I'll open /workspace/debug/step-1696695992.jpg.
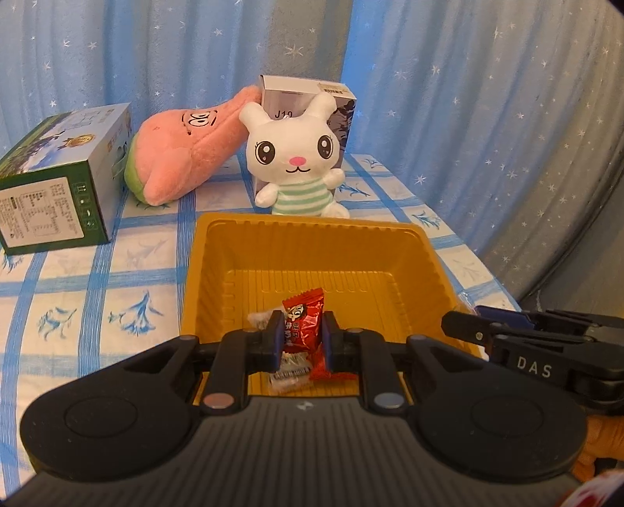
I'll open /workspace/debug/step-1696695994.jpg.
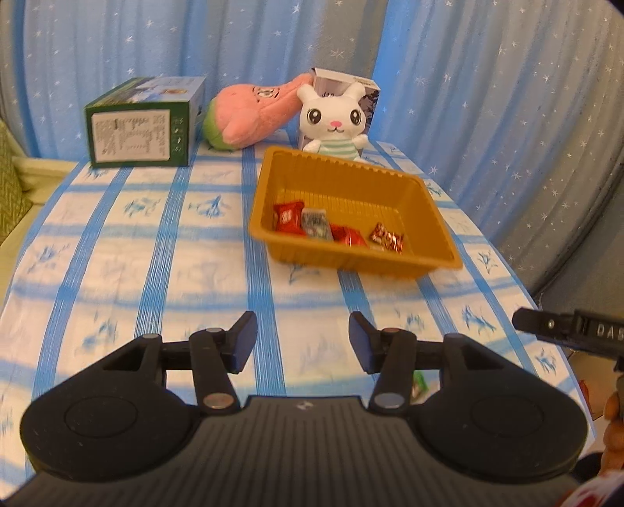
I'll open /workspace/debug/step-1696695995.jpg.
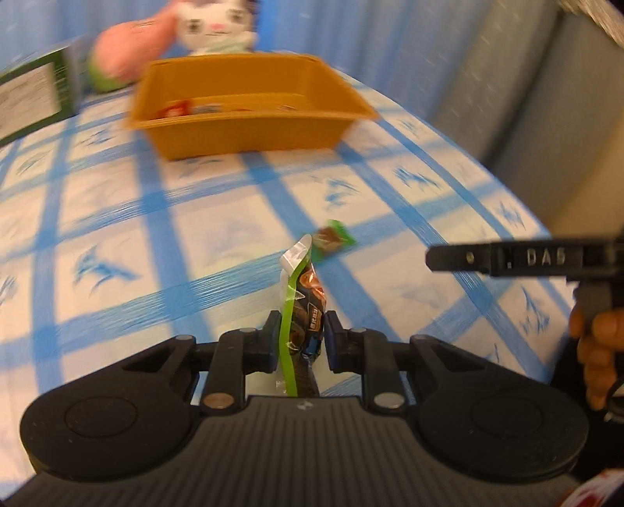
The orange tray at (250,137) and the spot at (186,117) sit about 7.7 cm from each other.
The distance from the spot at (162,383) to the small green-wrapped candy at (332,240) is 19.3 cm.
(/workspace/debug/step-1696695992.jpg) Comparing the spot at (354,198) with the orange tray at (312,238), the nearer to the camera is the orange tray at (312,238).
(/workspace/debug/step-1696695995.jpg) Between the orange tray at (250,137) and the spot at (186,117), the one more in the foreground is the spot at (186,117).
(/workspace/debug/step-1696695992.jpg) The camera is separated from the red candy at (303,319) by 14.3 cm.
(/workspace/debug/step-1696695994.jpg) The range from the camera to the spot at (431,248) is 39.2 cm.
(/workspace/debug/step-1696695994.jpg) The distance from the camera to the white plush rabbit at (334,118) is 47.3 cm.
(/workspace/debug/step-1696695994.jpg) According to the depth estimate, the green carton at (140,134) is 41.9 cm from the camera.
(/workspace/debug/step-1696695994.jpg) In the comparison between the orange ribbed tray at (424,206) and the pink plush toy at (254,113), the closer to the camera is the orange ribbed tray.
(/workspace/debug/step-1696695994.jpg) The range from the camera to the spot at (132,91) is 43.3 cm.
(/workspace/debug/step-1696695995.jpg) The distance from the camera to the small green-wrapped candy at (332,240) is 24.1 cm.
